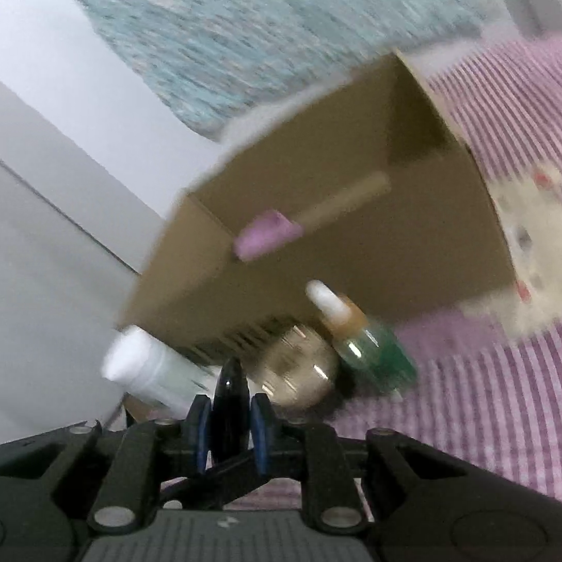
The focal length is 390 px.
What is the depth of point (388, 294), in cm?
23.1
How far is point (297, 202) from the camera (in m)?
0.429
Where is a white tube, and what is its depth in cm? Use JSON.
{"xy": [145, 371], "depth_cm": 28.4}
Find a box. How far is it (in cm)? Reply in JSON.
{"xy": [325, 255], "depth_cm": 21.4}
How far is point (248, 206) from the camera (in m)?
0.445
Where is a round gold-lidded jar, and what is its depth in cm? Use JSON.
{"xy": [298, 368], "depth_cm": 25.1}
